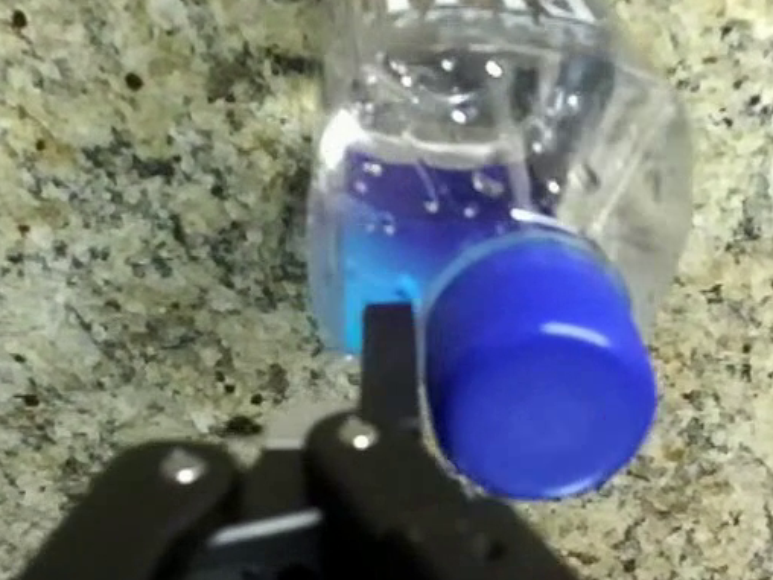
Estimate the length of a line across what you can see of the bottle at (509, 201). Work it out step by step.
Actual size ≈ 6.4 cm
Edges: (312, 180), (688, 221)
Size in the image = √((688 - 312)² + (221 - 180)²) = 378 px
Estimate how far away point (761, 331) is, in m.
0.353
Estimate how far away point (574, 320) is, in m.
0.139
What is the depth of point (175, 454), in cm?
11.6
